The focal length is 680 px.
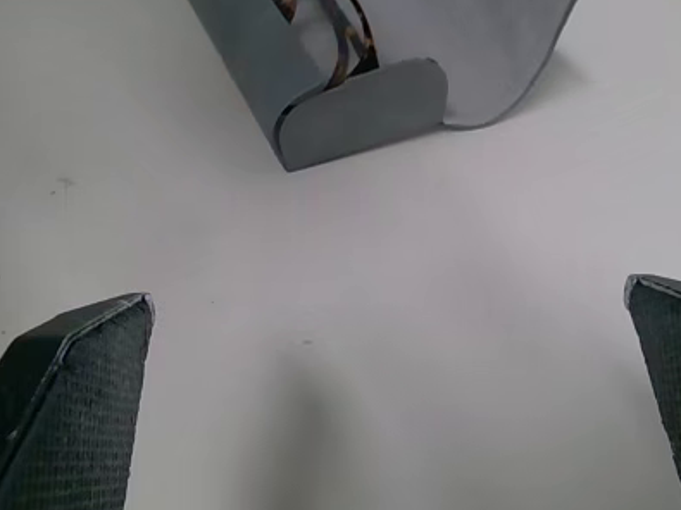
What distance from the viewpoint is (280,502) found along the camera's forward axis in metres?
0.14

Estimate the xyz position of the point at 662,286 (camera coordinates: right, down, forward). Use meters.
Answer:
(0.044, 0.004, 0.093)

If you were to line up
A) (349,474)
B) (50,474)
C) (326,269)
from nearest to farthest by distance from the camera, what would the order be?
(50,474) → (349,474) → (326,269)

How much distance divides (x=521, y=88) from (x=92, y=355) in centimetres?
19.7

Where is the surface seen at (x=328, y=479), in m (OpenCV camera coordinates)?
(-0.003, 0.049, 0.145)

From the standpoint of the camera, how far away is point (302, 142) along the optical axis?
20.6 centimetres

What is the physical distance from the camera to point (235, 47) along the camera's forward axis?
0.22m

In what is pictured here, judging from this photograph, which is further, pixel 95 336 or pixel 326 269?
pixel 326 269

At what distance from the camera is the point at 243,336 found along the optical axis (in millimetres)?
168

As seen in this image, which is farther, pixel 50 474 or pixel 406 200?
pixel 406 200

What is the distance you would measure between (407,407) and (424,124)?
0.345 feet

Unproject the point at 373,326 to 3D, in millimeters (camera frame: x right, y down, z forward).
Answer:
(8, 18, 173)

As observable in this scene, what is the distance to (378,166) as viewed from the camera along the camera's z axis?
21.8cm

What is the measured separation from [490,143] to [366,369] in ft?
0.33

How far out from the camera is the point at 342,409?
0.515 ft

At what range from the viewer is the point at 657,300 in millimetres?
93

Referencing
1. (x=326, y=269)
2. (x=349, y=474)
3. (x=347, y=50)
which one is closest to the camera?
(x=349, y=474)

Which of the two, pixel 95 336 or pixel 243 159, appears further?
pixel 243 159

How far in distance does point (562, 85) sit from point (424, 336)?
0.13 meters

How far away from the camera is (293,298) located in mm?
178

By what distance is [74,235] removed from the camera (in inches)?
7.36

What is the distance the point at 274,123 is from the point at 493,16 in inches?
3.85

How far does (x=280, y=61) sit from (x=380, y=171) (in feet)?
0.15
